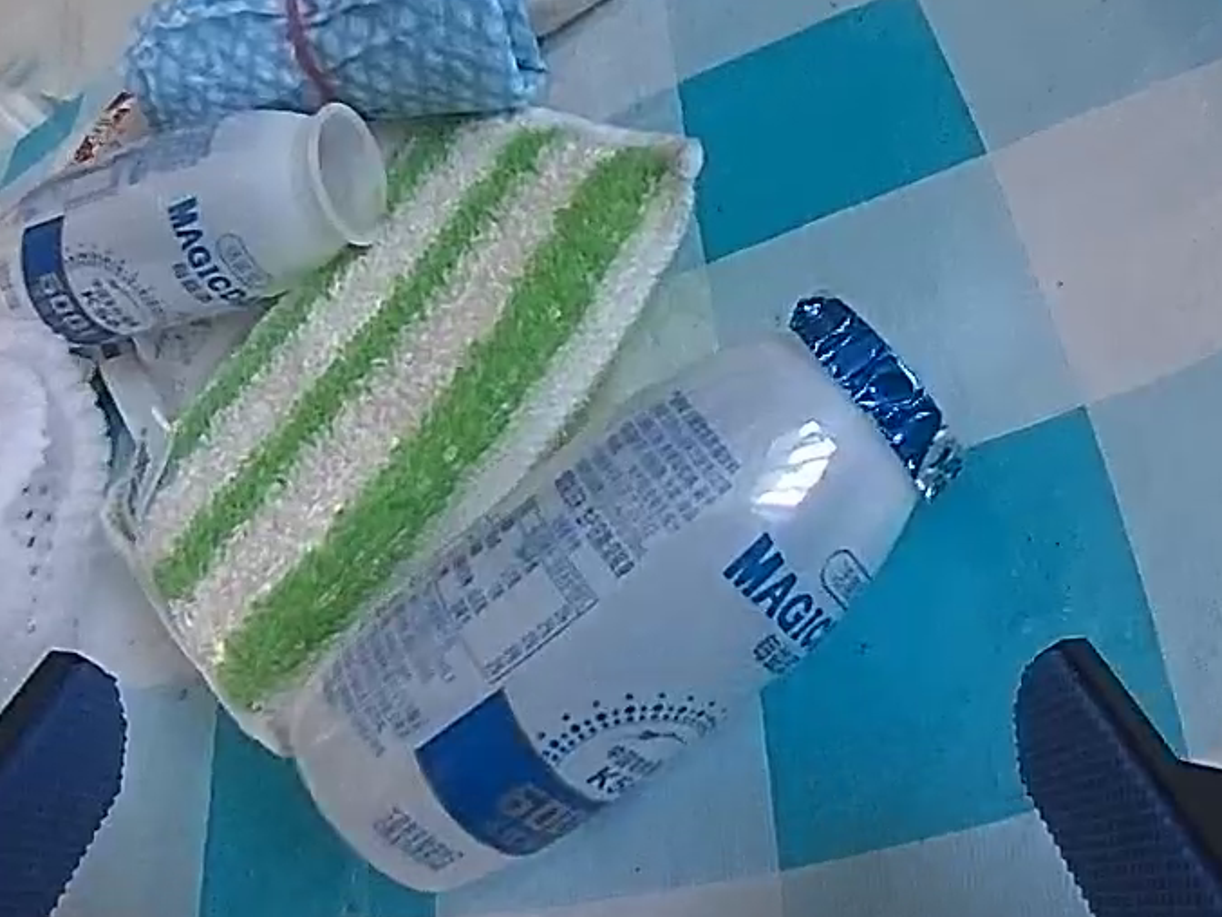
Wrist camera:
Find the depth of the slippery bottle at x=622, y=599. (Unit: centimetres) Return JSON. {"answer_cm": 13.1}
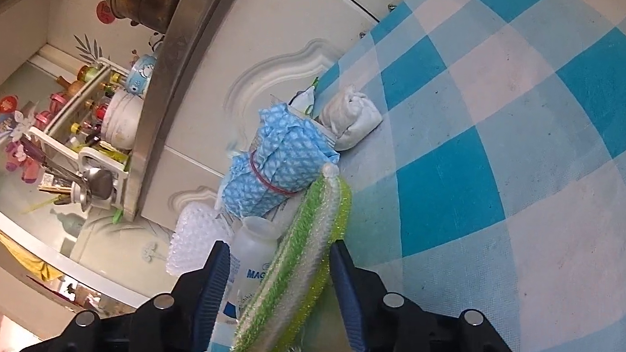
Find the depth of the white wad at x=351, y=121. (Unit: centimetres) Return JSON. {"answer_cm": 18.0}
